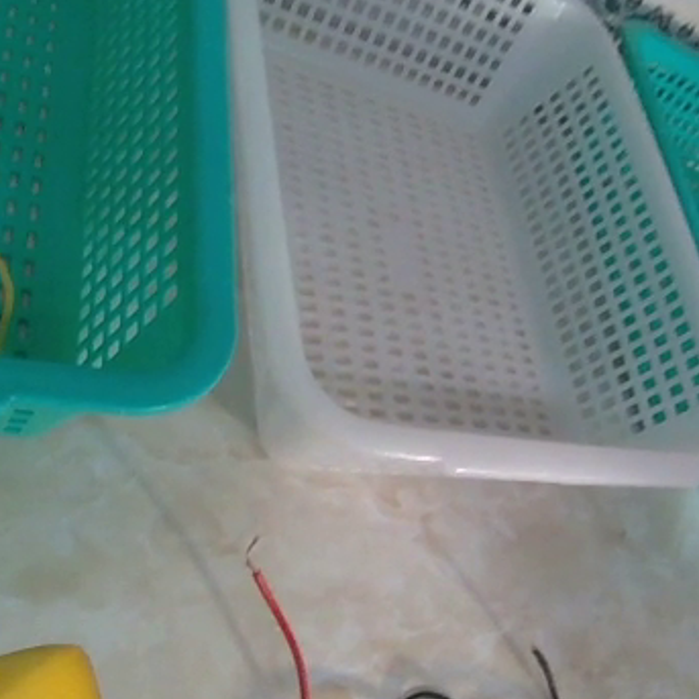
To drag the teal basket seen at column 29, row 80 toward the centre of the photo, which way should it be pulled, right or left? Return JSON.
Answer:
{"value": "right"}
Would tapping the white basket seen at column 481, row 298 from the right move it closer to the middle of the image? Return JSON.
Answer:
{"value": "yes"}
